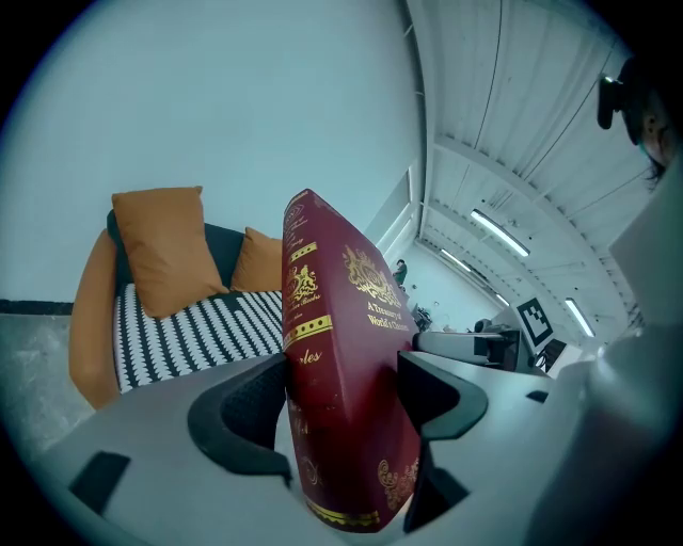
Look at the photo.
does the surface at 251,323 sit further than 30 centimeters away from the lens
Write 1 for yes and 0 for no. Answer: 1
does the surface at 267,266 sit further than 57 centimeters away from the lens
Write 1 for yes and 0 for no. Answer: 1
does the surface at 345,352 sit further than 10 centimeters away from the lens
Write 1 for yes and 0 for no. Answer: 0
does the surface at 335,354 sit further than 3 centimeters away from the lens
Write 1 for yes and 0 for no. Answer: 1
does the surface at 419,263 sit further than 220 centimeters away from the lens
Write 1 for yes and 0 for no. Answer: 1
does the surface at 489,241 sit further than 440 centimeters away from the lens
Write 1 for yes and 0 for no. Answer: 0
